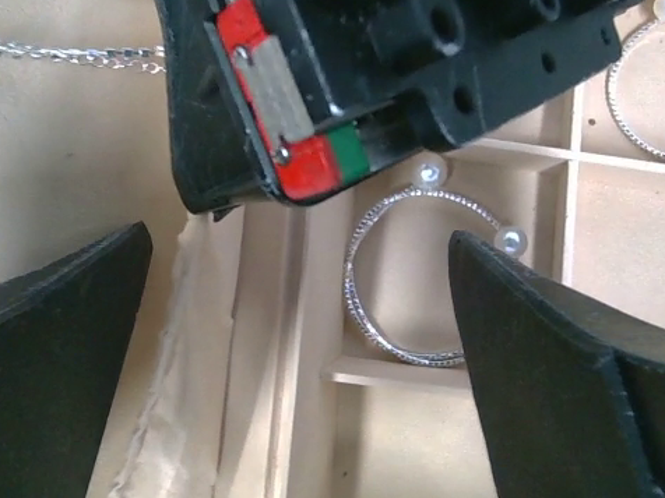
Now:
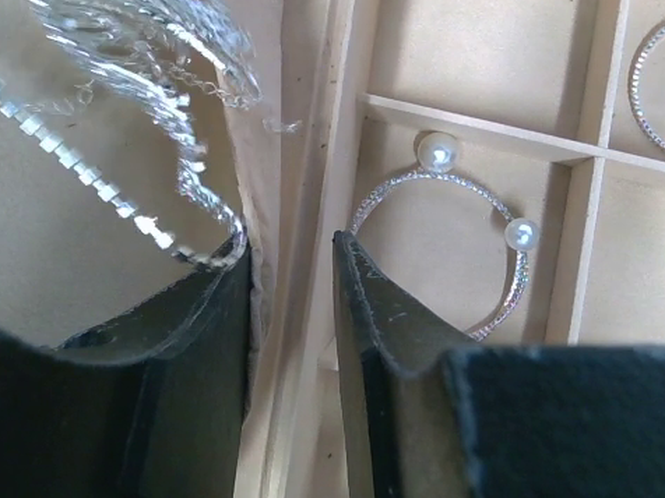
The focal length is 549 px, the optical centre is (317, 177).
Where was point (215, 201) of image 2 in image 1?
moved
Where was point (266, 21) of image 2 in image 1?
hidden
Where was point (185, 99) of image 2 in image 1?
hidden
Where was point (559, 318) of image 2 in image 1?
hidden
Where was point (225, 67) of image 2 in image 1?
hidden
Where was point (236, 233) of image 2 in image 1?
moved
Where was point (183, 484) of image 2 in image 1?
on the gripper
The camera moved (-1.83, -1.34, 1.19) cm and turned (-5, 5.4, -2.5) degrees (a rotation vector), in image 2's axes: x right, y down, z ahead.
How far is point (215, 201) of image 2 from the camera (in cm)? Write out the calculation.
Same point in image 1: it moved, so can't triangulate
Estimated depth ≈ 13.7 cm
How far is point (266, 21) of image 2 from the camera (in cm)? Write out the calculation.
Same point in image 1: hidden, so can't triangulate
Estimated depth ≈ 15.6 cm
